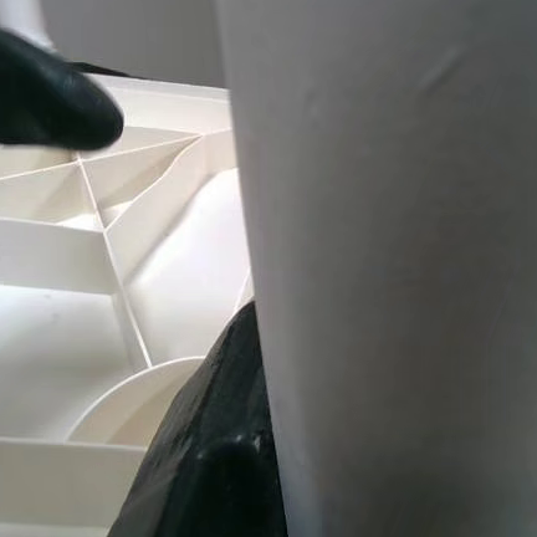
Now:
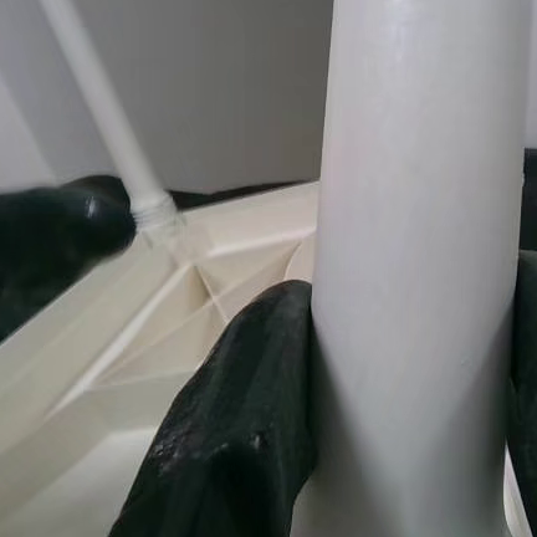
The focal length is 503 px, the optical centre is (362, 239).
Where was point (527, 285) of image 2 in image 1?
on the gripper
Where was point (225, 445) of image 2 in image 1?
on the gripper
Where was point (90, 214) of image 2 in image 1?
moved
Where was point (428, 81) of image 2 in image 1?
out of view
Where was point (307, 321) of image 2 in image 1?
on the gripper
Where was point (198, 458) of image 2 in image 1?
on the gripper
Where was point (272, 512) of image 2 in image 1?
on the gripper
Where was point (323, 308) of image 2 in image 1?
moved
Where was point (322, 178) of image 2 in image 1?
moved
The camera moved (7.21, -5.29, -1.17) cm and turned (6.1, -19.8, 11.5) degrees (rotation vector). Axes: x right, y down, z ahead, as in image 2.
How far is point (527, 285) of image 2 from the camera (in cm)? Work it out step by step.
In image 1: it moves with the camera, so can't triangulate
Depth by eye ~ 7.5 cm
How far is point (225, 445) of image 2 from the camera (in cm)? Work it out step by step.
In image 1: it moves with the camera, so can't triangulate
Depth by eye ~ 5.9 cm
